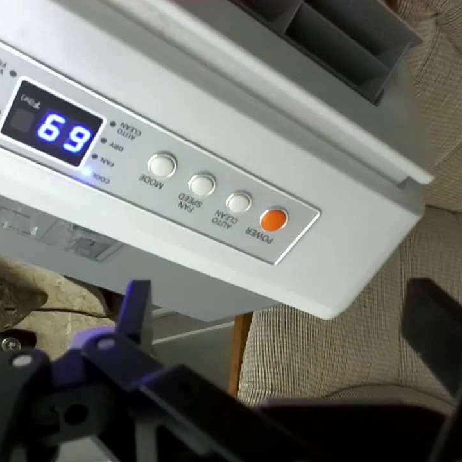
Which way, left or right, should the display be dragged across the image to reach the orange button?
right

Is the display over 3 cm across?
yes

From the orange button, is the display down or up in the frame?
up

